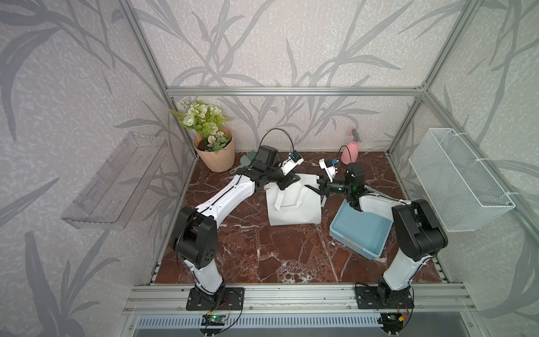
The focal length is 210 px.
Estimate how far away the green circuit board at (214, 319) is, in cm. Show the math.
Edge pixels: (202, 319), (225, 319)
True span ≈ 7.7 cm
Apparent span = 225 − 202 = 23 px
Distance = focal length × true span ÷ apparent span = 210 × 7.7 ÷ 23 = 70.3 cm
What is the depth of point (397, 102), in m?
1.032
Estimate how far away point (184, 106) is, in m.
0.956
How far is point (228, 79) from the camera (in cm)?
94.0
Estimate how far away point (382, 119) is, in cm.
111.7
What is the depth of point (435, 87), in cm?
92.2
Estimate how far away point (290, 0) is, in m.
0.728
